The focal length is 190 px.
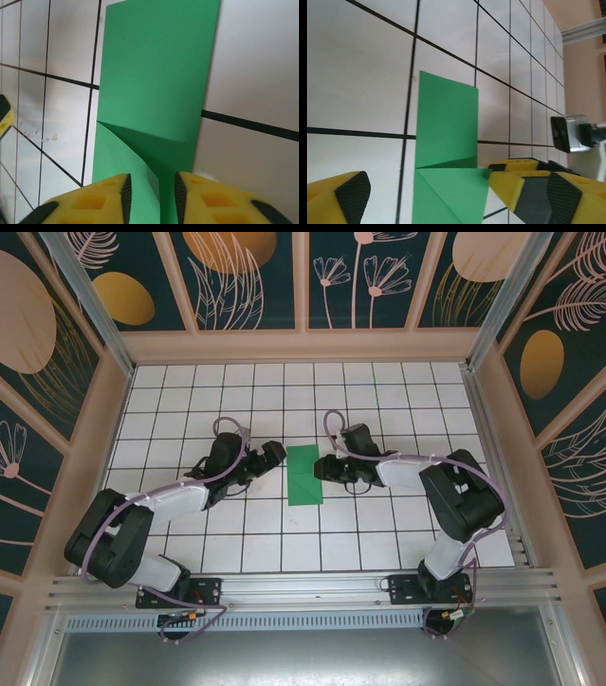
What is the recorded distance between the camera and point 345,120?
13.2 centimetres

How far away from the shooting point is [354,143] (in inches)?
5.33

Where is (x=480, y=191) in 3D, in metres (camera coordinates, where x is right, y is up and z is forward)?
(0.031, -0.100, 0.233)

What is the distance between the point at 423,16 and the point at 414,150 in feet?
0.449

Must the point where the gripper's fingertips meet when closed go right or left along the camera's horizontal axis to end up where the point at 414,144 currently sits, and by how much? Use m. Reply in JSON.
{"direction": "left", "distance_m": 0.040}

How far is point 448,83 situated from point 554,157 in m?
0.419

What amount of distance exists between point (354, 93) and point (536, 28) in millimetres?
465

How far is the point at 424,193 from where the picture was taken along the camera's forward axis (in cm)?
17.8

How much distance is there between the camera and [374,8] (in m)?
0.153

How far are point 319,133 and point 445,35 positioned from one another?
159 millimetres

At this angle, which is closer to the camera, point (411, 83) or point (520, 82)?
point (411, 83)

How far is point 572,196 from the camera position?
0.247 feet

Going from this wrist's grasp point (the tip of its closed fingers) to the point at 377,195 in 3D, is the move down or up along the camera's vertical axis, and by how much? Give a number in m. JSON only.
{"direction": "down", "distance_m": 0.031}

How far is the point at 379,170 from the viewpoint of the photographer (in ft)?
0.484

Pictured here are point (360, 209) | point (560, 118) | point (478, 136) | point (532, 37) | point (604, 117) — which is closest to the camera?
point (360, 209)

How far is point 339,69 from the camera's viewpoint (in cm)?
13.1

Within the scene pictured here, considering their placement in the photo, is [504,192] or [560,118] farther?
[560,118]

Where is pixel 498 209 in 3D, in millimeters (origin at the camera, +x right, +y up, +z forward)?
(63, -143, 272)

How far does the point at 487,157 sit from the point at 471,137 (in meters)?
0.047

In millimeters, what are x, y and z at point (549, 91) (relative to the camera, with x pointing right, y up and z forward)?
(253, 59, 496)

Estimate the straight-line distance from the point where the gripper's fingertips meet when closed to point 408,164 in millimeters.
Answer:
87

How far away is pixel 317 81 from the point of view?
121 mm

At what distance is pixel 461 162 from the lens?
0.220 meters

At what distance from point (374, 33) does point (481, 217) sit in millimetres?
241

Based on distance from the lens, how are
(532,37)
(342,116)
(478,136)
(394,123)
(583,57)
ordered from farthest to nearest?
(583,57) > (532,37) > (478,136) > (394,123) > (342,116)

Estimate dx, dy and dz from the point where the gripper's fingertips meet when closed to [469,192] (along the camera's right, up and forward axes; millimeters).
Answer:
(15, -61, 127)

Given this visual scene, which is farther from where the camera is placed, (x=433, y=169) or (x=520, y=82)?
(x=520, y=82)
